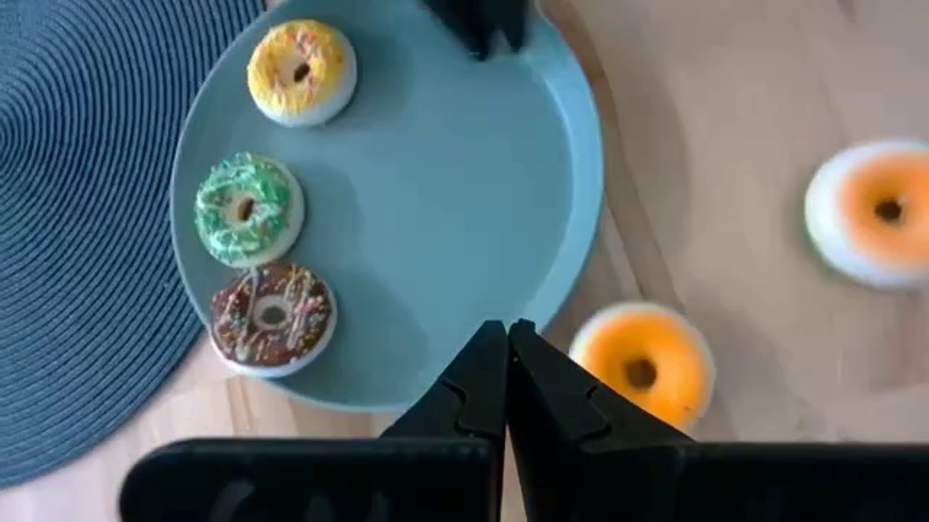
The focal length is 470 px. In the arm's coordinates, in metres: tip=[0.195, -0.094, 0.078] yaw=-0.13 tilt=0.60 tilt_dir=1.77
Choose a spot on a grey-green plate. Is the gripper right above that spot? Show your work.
Grey-green plate: at (437, 218)
Going straight down, the gripper lands at: (538, 355)
Error right in the picture ≈ -0.040 m
Error up in the picture ≈ 0.057 m
Picture right, in the arm's axes = (cos(yaw), sin(yaw)) = (cos(-0.13), sin(-0.13)) = (0.992, -0.130)
Picture up, in the arm's axes = (-sin(yaw), cos(yaw)) = (0.130, 0.992)
Move = error right · picture right + error up · picture up = -0.040 · (0.992, -0.130) + 0.057 · (0.130, 0.992) = (-0.032, 0.062) m
Goal = tip + move = (0.195, -0.094) + (-0.032, 0.062) = (0.163, -0.032) m
Distance to move = √((-0.032)² + 0.062²) = 0.070 m
Lined up (within 0.02 m)? 0.070 ≥ 0.02, so no
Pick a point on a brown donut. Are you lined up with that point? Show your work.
Brown donut: at (272, 313)
Going straight down, the gripper lands at: (538, 355)
Error right in the picture ≈ -0.106 m
Error up in the picture ≈ 0.016 m
Picture right, in the arm's axes = (cos(yaw), sin(yaw)) = (cos(-0.13), sin(-0.13)) = (0.992, -0.130)
Picture up, in the arm's axes = (-sin(yaw), cos(yaw)) = (0.130, 0.992)
Move = error right · picture right + error up · picture up = -0.106 · (0.992, -0.130) + 0.016 · (0.130, 0.992) = (-0.103, 0.030) m
Goal = tip + move = (0.195, -0.094) + (-0.103, 0.030) = (0.092, -0.064) m
Distance to move = √((-0.103)² + 0.030²) = 0.107 m
Lined up (within 0.02 m)? 0.107 ≥ 0.02, so no
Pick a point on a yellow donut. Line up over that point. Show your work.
Yellow donut: at (302, 71)
Going straight down, the gripper lands at: (538, 355)
Error right in the picture ≈ -0.100 m
Error up in the picture ≈ 0.126 m
Picture right, in the arm's axes = (cos(yaw), sin(yaw)) = (cos(-0.13), sin(-0.13)) = (0.992, -0.130)
Picture up, in the arm's axes = (-sin(yaw), cos(yaw)) = (0.130, 0.992)
Move = error right · picture right + error up · picture up = -0.100 · (0.992, -0.130) + 0.126 · (0.130, 0.992) = (-0.083, 0.138) m
Goal = tip + move = (0.195, -0.094) + (-0.083, 0.138) = (0.112, 0.044) m
Distance to move = √((-0.083)² + 0.138²) = 0.161 m
Lined up to begin with (within 0.02 m)? 0.161 ≥ 0.02, so no
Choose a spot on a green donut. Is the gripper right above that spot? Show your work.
Green donut: at (248, 208)
Going straight down, the gripper lands at: (538, 355)
Error right in the picture ≈ -0.122 m
Error up in the picture ≈ 0.064 m
Picture right, in the arm's axes = (cos(yaw), sin(yaw)) = (cos(-0.13), sin(-0.13)) = (0.992, -0.130)
Picture up, in the arm's axes = (-sin(yaw), cos(yaw)) = (0.130, 0.992)
Move = error right · picture right + error up · picture up = -0.122 · (0.992, -0.130) + 0.064 · (0.130, 0.992) = (-0.113, 0.079) m
Goal = tip + move = (0.195, -0.094) + (-0.113, 0.079) = (0.082, -0.015) m
Distance to move = √((-0.113)² + 0.079²) = 0.138 m
Lined up (within 0.02 m)? 0.138 ≥ 0.02, so no
